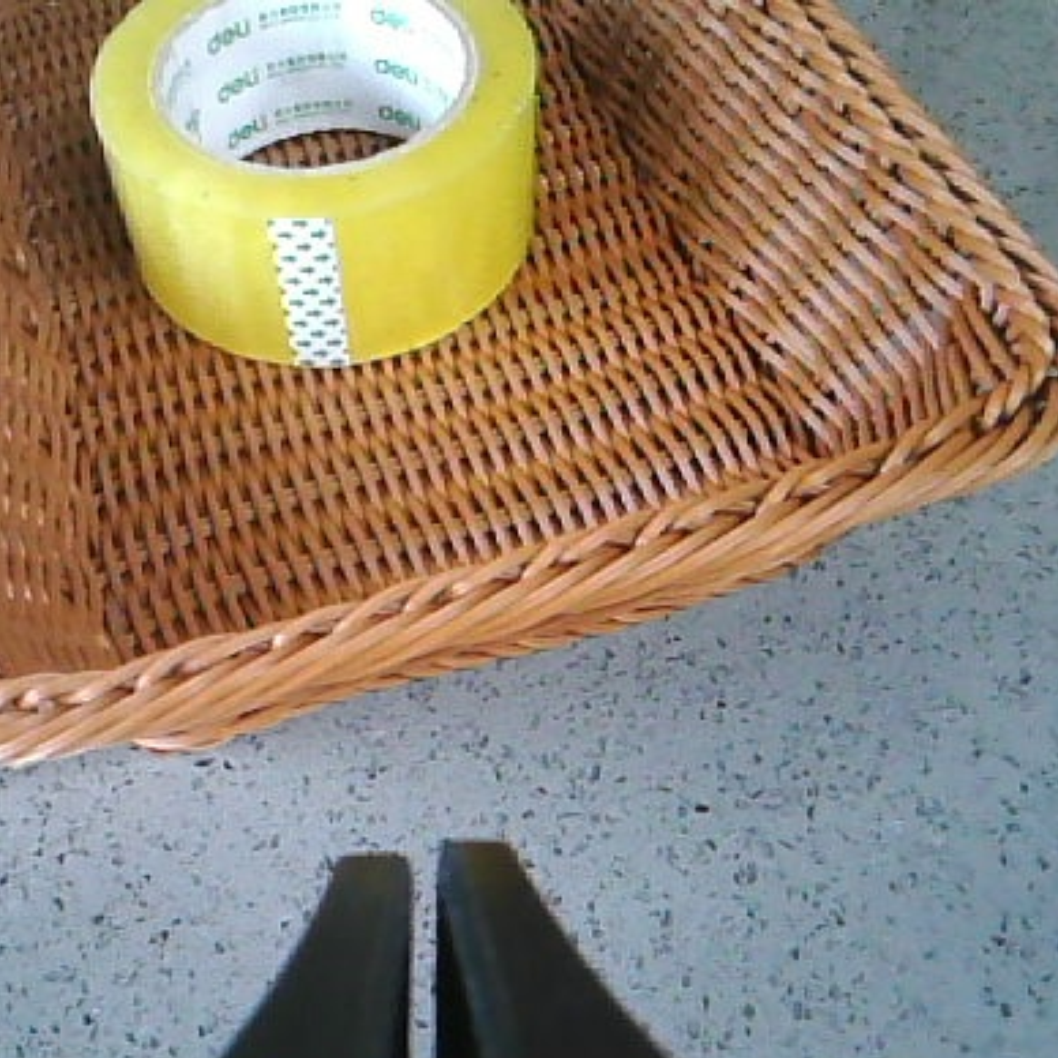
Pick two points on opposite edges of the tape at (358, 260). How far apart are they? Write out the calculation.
Real span ≈ 10.2 cm
Opposite edges: (113, 182), (533, 182)
Span in pixels = 533 − 113 = 420 px
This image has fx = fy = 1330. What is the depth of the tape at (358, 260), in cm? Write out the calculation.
Distance = focal length × real span ÷ span in pixels = 1330 × 10.2 ÷ 420 = 32.3 cm
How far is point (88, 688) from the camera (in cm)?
22.4
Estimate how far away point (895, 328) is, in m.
0.30
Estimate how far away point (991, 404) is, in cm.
25.2
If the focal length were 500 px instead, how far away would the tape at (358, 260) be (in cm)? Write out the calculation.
Distance = focal length × real span ÷ span in pixels = 500 × 10.2 ÷ 420 = 12.1 cm
